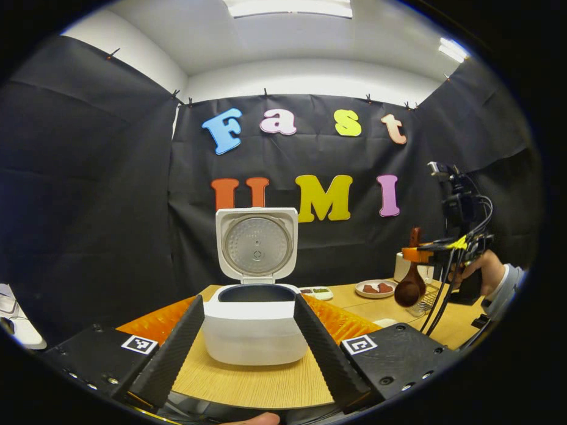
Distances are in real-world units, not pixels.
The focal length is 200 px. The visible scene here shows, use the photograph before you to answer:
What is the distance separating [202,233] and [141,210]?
1.255ft

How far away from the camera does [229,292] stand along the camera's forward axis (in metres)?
0.488

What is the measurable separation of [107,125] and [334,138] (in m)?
1.313

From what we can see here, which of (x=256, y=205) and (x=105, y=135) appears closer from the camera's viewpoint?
(x=105, y=135)

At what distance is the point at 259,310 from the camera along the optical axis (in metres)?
0.306

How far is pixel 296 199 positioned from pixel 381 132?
0.861 m

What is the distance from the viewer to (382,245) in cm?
115.5

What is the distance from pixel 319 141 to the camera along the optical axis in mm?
1148

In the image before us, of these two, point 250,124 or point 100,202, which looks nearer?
point 100,202

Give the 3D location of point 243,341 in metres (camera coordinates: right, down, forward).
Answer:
(-0.061, 0.262, 0.268)

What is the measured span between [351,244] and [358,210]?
24.6 cm

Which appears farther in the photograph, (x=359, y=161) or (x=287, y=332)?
(x=359, y=161)

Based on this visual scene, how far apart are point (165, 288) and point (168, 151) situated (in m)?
0.957

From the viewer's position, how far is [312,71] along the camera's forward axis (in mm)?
1475

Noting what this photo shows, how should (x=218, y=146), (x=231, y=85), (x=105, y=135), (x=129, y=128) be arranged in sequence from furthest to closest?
1. (x=231, y=85)
2. (x=218, y=146)
3. (x=129, y=128)
4. (x=105, y=135)

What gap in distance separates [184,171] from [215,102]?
622 millimetres

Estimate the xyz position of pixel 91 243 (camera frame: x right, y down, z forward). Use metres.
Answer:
(-0.812, 0.157, 0.516)

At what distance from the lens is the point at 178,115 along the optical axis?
3.499ft

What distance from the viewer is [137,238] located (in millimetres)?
776

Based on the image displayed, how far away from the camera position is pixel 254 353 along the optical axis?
0.271 m

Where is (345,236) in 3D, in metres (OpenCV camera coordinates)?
(0.379, 0.162, 1.140)

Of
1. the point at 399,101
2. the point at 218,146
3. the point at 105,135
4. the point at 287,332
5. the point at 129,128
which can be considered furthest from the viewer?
the point at 399,101

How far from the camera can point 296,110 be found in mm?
1161
